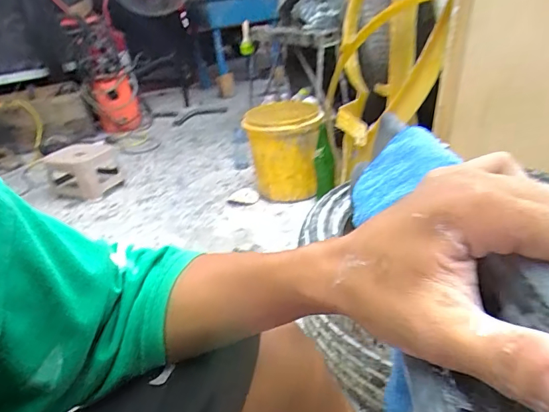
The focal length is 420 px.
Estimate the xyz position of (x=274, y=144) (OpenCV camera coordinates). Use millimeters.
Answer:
(0, -207, 1405)

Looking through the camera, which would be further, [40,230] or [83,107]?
[83,107]

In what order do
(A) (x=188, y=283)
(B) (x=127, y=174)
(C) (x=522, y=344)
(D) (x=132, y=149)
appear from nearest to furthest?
(C) (x=522, y=344)
(A) (x=188, y=283)
(B) (x=127, y=174)
(D) (x=132, y=149)

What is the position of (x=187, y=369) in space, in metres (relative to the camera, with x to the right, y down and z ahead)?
(-0.067, 0.125, 0.321)

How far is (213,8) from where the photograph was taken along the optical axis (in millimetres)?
2451

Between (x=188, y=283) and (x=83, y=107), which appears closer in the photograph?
(x=188, y=283)

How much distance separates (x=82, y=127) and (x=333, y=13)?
151.0 cm

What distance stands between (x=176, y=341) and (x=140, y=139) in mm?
2146

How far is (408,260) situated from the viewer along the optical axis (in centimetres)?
17.6

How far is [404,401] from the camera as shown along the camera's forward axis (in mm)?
277

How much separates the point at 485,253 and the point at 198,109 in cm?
273.4

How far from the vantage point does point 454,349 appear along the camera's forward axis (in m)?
0.150

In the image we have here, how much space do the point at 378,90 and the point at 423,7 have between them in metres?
0.322

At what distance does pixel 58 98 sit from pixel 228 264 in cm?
246.0

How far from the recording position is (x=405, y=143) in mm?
367

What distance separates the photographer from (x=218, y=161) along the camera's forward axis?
1920 millimetres

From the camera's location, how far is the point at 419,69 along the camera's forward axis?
4.058 feet

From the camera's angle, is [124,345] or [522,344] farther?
[124,345]

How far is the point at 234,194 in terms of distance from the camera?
158.9 cm

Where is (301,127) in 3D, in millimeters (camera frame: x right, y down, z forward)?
(87, -251, 1334)

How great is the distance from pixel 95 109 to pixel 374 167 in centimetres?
217.6

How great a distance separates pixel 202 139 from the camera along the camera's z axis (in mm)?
2142

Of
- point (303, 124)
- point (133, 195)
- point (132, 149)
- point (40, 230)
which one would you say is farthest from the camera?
point (132, 149)
